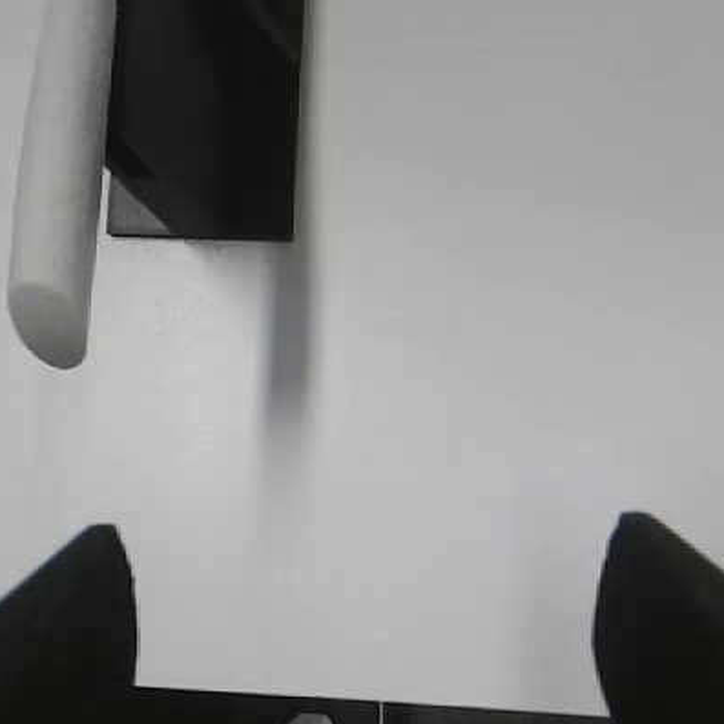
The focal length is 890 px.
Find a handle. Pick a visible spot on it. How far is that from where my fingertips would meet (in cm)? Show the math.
Where the fingertips would meet: pixel (368, 591), depth ~ 12.1 cm
Handle: pixel (62, 181), depth ~ 23.1 cm
Forward = object depth - fingertip depth = 23.1 - 12.1 = 11.0 cm
Right of the fingertips ~ -7.9 cm
Down from the fingertips ~ -8.2 cm
Total distance = sqrt(forward**2 + right**2 + down**2) = sqrt(11.0**2 + (-7.9)**2 + (-8.2)**2) = 15.8 cm
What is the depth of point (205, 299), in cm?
37.8
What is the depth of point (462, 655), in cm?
36.1
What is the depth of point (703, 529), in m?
0.36
